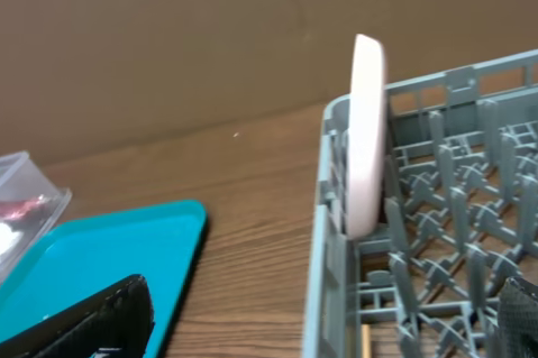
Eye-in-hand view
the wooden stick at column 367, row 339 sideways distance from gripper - Right: 0.036 m.
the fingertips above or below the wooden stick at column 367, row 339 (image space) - Above.
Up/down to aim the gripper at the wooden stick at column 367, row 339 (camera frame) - Down.
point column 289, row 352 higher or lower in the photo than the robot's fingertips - Lower.
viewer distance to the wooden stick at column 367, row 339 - 0.301 m.
